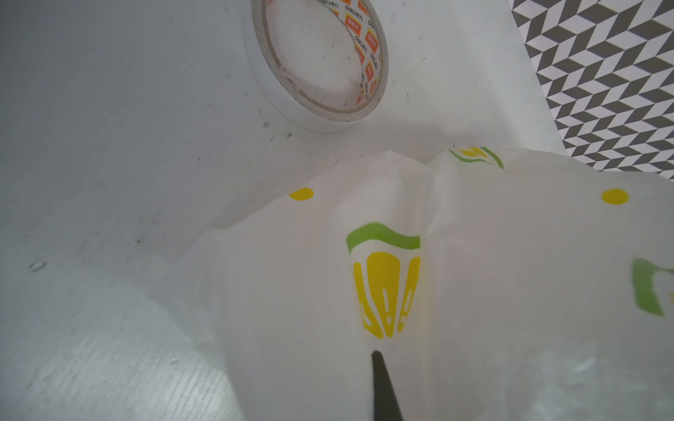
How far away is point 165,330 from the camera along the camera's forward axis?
0.415ft

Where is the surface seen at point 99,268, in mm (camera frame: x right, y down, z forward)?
(-124, 18, 112)

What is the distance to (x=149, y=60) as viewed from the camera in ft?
0.393

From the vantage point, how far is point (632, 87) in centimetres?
34.3

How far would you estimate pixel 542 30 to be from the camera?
33.2 centimetres

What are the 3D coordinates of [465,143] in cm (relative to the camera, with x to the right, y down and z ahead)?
(12.1, -9.2, 27.3)

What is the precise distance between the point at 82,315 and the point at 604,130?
0.656 meters

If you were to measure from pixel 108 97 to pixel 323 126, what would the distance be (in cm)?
10.6

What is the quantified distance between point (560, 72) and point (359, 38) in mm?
372

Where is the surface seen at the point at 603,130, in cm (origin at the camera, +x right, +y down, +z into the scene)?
(41.9, -16.1, 40.8)

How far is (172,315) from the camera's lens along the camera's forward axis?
127 mm

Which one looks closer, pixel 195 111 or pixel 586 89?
pixel 195 111

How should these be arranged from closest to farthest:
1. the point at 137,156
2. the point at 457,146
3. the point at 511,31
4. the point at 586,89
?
the point at 137,156 → the point at 457,146 → the point at 511,31 → the point at 586,89

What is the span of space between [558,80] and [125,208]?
0.544 m

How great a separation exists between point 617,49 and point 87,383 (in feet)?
1.948

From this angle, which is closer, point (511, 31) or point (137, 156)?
point (137, 156)

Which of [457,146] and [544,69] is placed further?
[544,69]

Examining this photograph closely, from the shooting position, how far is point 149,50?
0.119m

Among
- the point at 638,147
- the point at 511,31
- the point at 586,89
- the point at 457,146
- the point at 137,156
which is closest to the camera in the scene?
the point at 137,156

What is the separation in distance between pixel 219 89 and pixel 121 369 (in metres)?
0.147

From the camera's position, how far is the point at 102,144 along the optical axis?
11.1 centimetres

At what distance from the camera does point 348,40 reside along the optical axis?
7.10 inches

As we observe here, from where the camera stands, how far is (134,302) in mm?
120
